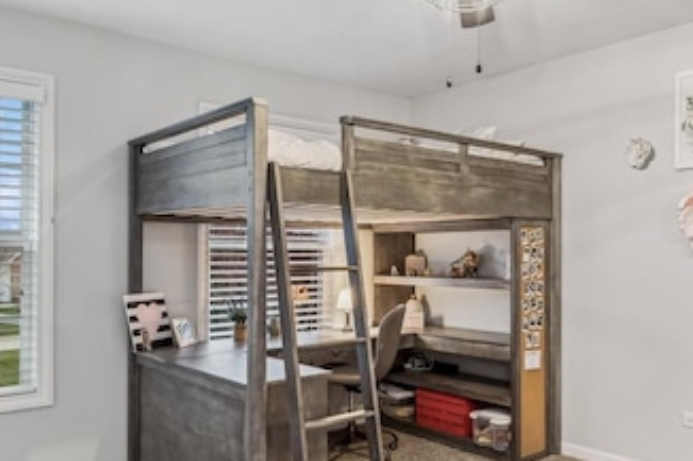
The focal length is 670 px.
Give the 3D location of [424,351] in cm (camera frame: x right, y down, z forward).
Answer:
(60, 92, 508)

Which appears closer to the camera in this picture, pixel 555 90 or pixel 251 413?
pixel 251 413

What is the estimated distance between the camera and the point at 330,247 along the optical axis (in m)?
5.16

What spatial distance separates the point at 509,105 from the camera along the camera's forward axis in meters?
4.60

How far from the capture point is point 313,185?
3.17 m

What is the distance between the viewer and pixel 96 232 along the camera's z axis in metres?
4.08

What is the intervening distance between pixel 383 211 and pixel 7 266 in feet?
6.48

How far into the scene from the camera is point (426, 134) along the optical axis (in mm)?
3636

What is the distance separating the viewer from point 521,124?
4490 mm

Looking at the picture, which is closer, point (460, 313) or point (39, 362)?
point (39, 362)

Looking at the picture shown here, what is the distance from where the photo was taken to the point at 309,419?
3.03 m

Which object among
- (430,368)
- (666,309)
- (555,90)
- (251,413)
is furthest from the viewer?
(430,368)

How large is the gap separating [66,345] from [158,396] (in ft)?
1.93

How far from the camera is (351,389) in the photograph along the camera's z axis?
14.8ft

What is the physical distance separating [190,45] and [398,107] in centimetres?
174

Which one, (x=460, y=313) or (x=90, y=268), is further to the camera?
(x=460, y=313)

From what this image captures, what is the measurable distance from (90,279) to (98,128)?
2.78 feet

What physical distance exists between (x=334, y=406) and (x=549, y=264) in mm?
1693

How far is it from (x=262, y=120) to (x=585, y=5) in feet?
5.76

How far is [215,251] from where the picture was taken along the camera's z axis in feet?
14.9

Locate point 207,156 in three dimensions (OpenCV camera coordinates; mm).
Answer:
(-633, -350, 3364)

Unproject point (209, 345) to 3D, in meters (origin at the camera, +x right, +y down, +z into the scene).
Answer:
(-0.78, 0.68, 4.16)

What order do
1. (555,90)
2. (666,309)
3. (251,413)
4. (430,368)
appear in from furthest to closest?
1. (430,368)
2. (555,90)
3. (666,309)
4. (251,413)
